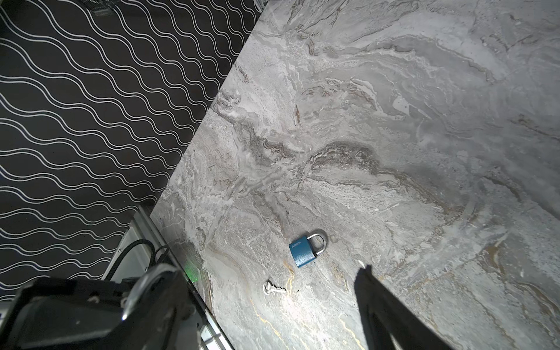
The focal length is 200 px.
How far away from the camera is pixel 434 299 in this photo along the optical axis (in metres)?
0.240

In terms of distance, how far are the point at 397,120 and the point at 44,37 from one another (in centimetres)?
64.2

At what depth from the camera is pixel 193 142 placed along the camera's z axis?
573 millimetres

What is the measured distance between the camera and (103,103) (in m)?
0.456

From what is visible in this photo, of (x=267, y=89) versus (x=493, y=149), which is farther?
(x=267, y=89)

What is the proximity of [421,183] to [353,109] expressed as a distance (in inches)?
6.26

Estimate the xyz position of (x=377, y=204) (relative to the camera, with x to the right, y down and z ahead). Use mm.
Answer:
(164, 49, 299)

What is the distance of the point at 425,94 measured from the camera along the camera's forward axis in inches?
12.15

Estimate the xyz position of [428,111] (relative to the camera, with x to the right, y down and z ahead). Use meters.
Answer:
(0.244, -0.084, 0.300)

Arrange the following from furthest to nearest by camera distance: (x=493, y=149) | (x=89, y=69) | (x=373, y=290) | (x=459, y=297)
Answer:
1. (x=89, y=69)
2. (x=493, y=149)
3. (x=459, y=297)
4. (x=373, y=290)

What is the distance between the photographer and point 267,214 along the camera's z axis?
1.270ft

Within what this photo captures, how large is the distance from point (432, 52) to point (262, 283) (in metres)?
0.467

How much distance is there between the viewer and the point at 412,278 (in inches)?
10.06

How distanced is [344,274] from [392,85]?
0.997 feet

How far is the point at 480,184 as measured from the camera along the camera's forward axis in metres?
0.249

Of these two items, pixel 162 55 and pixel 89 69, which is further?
pixel 162 55

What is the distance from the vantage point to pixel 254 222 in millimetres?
396

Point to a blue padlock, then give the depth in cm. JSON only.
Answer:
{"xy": [306, 249], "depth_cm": 31.7}

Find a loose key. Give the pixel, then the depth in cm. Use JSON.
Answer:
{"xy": [272, 289], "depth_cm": 33.9}
